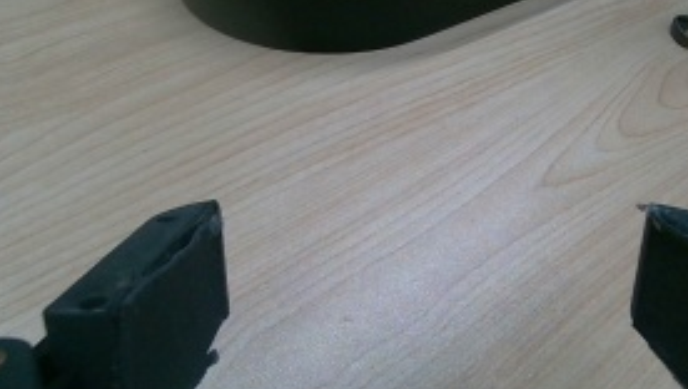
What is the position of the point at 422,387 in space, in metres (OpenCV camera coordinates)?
(0.020, 0.049, 0.136)

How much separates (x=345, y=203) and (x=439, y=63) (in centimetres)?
9.1

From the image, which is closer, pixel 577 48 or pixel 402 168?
pixel 402 168

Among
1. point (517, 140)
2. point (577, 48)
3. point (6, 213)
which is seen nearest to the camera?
point (6, 213)

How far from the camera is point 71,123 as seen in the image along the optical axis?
0.672 feet

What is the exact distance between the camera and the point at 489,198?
179mm

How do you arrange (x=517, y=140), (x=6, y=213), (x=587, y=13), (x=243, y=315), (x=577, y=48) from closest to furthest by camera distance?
(x=243, y=315), (x=6, y=213), (x=517, y=140), (x=577, y=48), (x=587, y=13)

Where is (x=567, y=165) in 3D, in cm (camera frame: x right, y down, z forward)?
(8.0, -1.0, 19.0)

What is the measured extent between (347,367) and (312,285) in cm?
2.7

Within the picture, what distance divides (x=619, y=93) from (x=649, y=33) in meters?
0.06

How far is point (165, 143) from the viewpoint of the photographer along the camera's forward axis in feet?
0.65

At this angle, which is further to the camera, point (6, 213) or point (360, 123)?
point (360, 123)

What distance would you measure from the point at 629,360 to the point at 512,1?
191 mm

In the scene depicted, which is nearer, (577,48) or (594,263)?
(594,263)

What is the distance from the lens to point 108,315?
0.216ft

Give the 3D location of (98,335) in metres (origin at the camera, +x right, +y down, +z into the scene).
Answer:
(-0.029, 0.017, 0.066)

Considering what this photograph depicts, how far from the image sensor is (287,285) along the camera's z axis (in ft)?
0.52

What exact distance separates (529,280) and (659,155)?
8.2 centimetres

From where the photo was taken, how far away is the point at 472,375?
5.41 inches

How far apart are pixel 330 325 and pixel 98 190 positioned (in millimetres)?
92

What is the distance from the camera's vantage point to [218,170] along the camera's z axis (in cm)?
18.8

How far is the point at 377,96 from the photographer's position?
21.7 cm

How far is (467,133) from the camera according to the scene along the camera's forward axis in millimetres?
202
